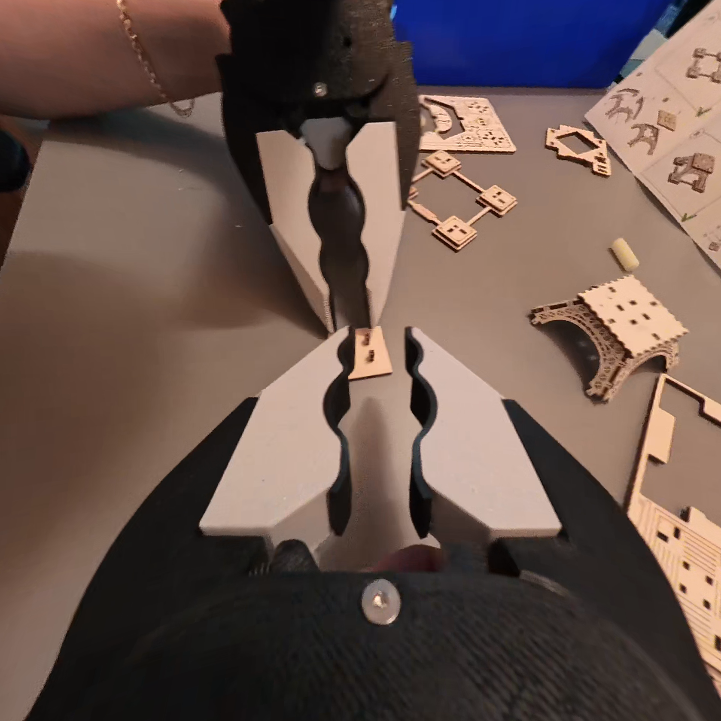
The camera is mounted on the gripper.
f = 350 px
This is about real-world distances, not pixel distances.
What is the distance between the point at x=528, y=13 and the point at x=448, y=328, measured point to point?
Around 33 cm

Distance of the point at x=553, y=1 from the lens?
Around 31 cm

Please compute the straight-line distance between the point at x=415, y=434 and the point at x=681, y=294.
Around 24 cm

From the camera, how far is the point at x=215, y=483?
Around 7 cm

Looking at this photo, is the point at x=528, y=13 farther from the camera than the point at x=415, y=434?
Yes

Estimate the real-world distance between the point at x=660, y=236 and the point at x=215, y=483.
Around 37 cm

